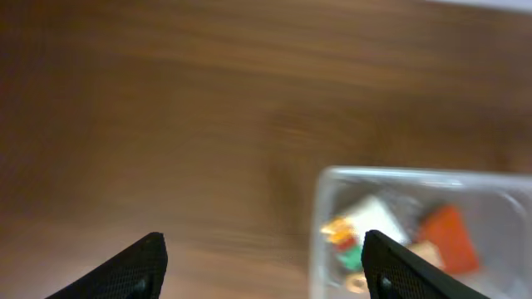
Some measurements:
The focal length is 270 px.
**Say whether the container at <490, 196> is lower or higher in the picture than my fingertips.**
higher

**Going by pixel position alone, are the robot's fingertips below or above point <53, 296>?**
above

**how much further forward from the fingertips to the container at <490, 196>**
around 24.1 centimeters

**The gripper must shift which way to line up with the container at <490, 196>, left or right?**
right

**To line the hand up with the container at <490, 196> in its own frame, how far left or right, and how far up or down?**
31.7 centimeters right and 15.3 centimeters down

